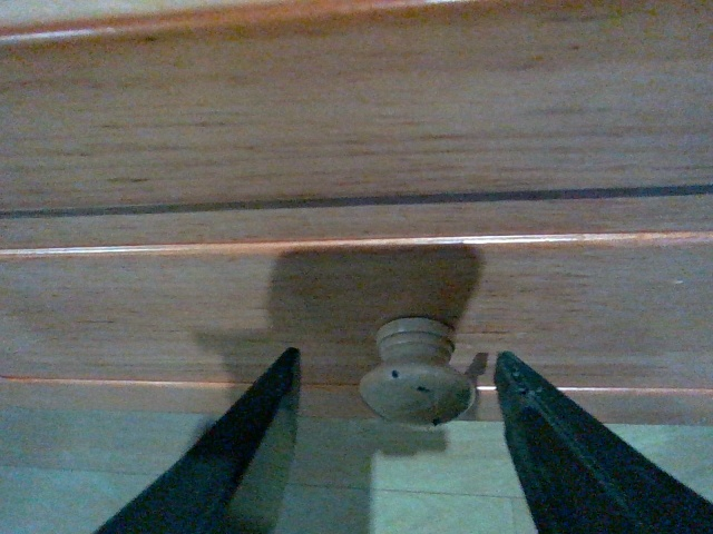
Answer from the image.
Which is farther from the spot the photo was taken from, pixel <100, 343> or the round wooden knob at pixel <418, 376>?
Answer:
It would be pixel <100, 343>.
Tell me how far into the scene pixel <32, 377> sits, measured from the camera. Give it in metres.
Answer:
It's 0.154 metres away.
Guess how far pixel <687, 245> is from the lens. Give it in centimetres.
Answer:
The camera is 7.8 centimetres from pixel <687, 245>.
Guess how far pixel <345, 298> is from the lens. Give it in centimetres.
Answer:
Maybe 9.8 centimetres.
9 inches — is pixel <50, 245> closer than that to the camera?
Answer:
yes
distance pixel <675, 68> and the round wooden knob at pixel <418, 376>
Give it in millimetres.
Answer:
Around 64 millimetres.
